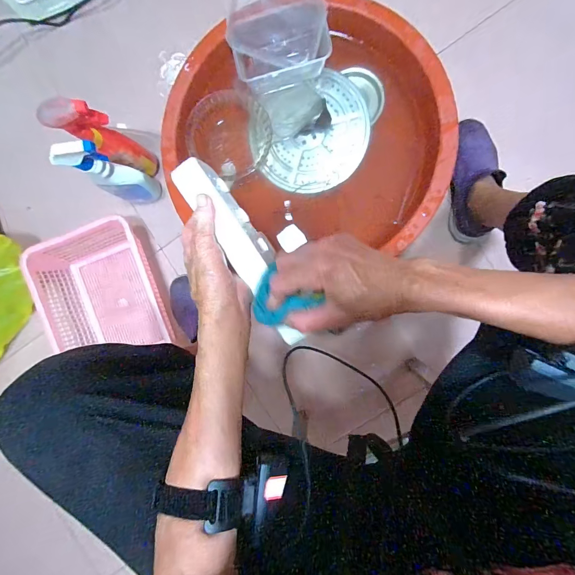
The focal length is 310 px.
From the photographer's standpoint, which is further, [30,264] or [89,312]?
[89,312]

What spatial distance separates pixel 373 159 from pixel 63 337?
0.761 meters

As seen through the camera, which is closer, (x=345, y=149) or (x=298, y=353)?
(x=345, y=149)

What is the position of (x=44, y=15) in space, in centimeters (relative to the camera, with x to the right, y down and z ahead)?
(-56.0, -62.6, 71.6)

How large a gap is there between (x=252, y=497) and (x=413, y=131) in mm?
625

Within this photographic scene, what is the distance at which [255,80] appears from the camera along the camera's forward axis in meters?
0.592

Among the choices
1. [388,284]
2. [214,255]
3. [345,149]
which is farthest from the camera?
[345,149]

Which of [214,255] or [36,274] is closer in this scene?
[214,255]

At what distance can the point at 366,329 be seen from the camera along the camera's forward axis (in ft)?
2.278

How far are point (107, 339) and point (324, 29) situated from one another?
0.795m

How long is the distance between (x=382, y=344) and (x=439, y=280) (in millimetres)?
463

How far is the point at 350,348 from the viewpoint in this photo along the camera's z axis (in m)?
0.699

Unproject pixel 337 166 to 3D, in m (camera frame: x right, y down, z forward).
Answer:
(0.105, -0.255, 0.655)

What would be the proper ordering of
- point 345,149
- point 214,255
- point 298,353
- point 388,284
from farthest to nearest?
point 298,353
point 345,149
point 214,255
point 388,284

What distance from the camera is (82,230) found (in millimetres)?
644

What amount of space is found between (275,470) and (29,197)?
0.997m

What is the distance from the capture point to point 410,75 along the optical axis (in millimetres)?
568

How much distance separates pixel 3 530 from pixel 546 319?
140.7 centimetres

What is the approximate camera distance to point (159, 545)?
0.242 meters

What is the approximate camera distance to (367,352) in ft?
2.284

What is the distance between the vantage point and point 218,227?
1.067ft

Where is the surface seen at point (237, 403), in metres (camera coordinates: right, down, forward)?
(-0.047, 0.109, 0.293)

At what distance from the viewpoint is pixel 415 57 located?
54.4 cm
